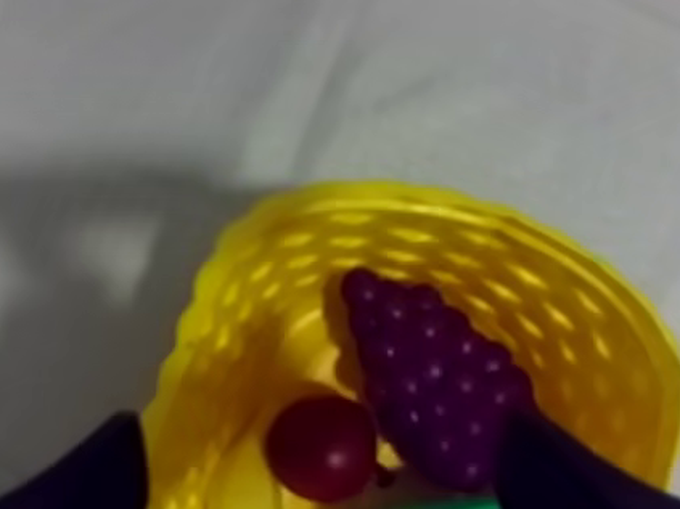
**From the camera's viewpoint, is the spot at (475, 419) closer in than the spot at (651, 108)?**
Yes.

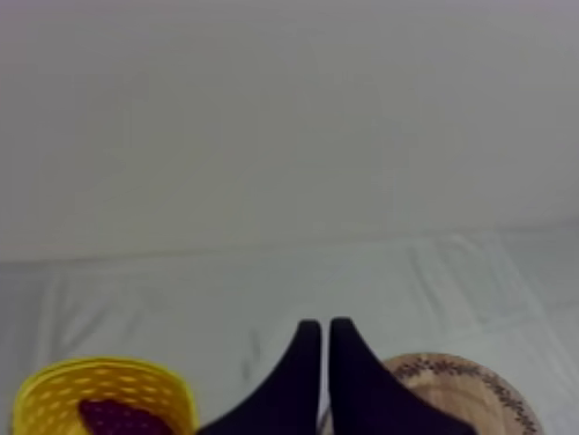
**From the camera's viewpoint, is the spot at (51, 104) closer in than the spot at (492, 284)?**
Yes.

